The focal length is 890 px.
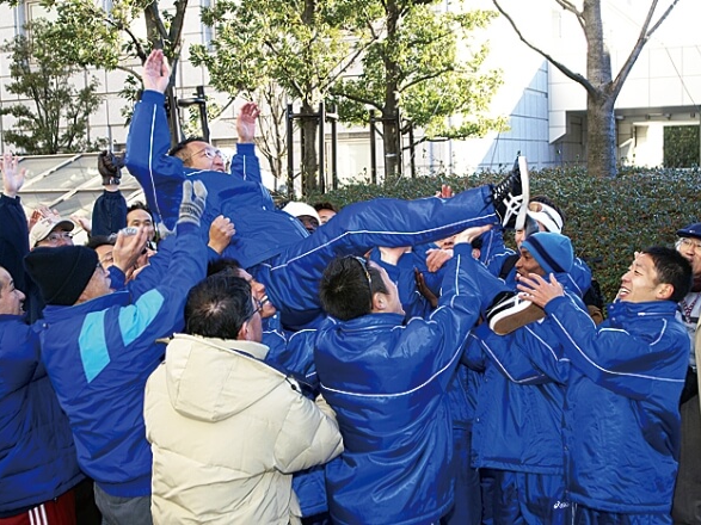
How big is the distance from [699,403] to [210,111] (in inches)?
447

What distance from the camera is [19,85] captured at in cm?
2147

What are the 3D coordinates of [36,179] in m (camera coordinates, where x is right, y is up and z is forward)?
(-4.84, 1.28, 13.62)

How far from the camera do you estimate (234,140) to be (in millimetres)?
25262

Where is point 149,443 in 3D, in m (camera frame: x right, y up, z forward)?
(-0.84, -0.75, 3.68)

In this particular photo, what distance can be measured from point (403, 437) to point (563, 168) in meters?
9.09

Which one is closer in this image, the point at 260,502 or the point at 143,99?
the point at 260,502

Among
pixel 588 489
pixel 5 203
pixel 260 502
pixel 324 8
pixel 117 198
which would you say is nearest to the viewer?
pixel 260 502

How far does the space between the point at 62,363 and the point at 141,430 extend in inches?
16.8

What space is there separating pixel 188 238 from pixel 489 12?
12.9m

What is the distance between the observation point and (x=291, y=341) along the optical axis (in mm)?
4112

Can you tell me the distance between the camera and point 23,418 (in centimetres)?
419

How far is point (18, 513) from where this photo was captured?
4.17 m

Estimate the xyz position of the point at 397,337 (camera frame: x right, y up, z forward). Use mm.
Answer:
(183, -294, 3486)

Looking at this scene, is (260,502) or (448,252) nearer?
(260,502)

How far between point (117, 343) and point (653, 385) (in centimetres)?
226

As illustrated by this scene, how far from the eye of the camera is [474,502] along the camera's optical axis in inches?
177

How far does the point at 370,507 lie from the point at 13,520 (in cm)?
179

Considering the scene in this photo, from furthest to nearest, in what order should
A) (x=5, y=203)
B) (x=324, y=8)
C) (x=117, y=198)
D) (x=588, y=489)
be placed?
(x=324, y=8) > (x=117, y=198) > (x=5, y=203) > (x=588, y=489)

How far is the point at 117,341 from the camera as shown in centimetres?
357

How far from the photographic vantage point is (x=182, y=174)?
14.9ft

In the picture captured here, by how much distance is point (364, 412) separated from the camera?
3.52 m

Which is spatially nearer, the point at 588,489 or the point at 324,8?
the point at 588,489
